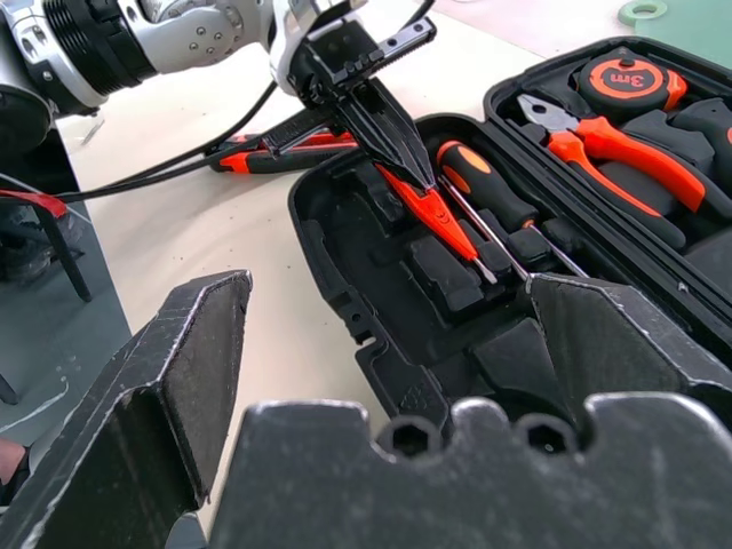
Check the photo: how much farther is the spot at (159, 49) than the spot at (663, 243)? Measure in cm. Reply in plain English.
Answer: The front-to-back separation from the spot at (663, 243) back to the spot at (159, 49) is 4.2 centimeters.
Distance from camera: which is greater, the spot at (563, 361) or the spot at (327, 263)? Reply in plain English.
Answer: Between the spot at (563, 361) and the spot at (327, 263), the greater distance from the camera belongs to the spot at (327, 263).
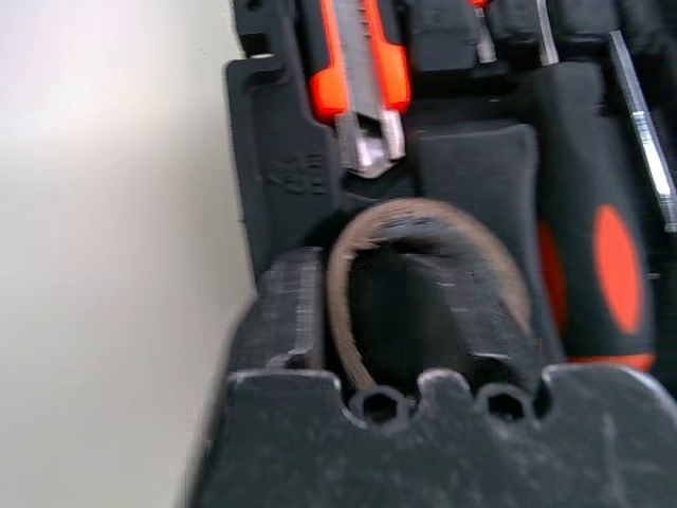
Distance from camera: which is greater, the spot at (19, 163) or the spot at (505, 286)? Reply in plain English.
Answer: Between the spot at (19, 163) and the spot at (505, 286), the greater distance from the camera belongs to the spot at (19, 163).
